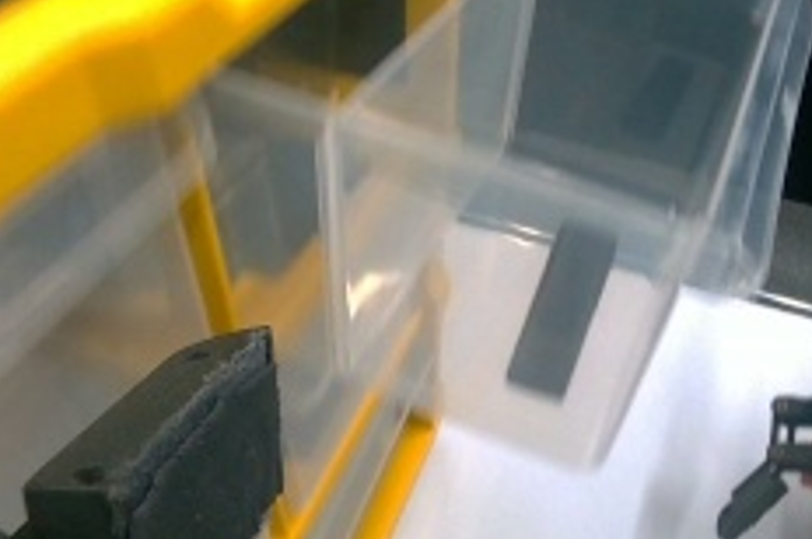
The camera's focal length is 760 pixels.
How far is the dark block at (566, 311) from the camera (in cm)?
15.5
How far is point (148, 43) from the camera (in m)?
0.120
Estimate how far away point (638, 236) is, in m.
0.139
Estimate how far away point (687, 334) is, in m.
0.512
